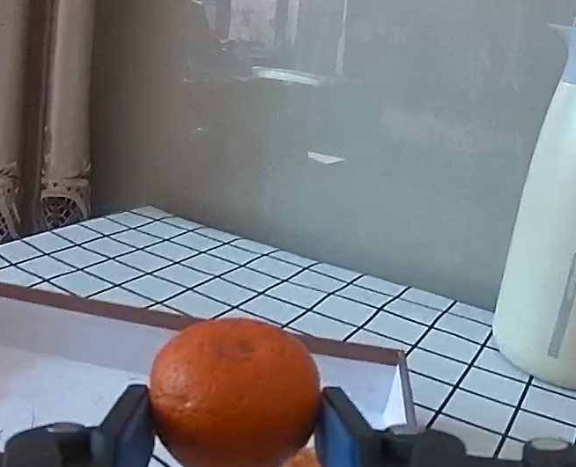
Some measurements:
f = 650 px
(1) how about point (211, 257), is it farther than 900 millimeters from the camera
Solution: no
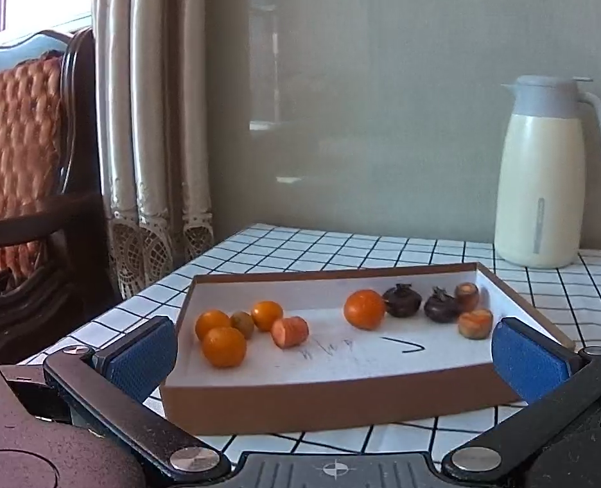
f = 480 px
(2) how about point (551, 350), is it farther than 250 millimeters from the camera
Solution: no
